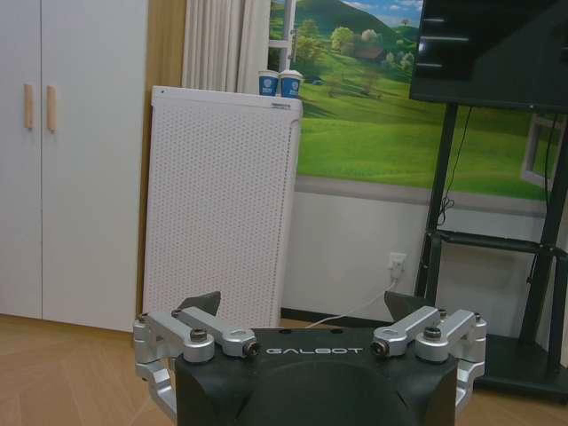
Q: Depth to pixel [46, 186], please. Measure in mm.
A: 1361 mm
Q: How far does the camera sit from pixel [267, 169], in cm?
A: 129.4 cm
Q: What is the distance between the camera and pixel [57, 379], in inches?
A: 47.7 in
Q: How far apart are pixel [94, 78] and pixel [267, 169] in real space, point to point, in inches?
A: 28.5 in
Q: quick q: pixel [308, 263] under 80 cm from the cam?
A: no
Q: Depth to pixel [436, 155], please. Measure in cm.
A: 168.6 cm
